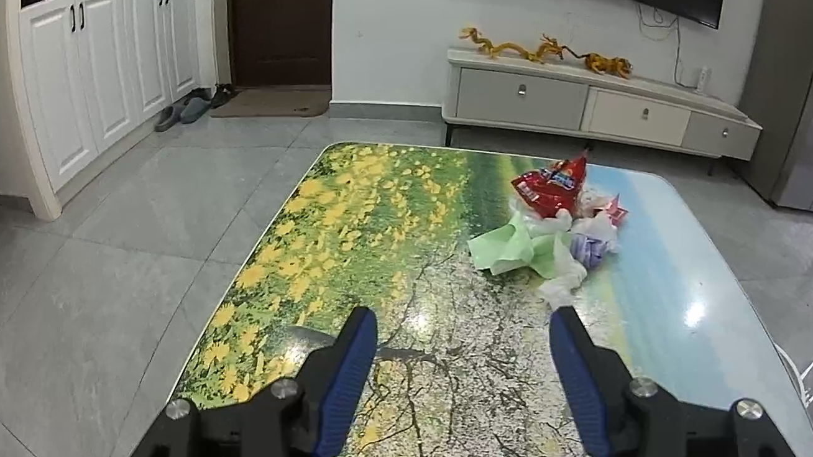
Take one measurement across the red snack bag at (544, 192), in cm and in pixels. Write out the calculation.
Real span: about 7.1 cm
Edge pixels: (522, 198), (583, 183)
Apparent span = sqrt((583 - 522)^2 + (198 - 183)^2) = 63 px
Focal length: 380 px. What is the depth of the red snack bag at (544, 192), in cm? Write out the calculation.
Depth = focal length * real span / apparent span = 380 * 7.1 / 63 = 42.8 cm
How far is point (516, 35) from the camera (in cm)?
173.0
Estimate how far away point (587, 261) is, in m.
0.385
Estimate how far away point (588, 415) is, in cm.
7.6
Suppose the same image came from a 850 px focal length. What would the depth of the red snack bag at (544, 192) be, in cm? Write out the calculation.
Depth = focal length * real span / apparent span = 850 * 7.1 / 63 = 95.8 cm
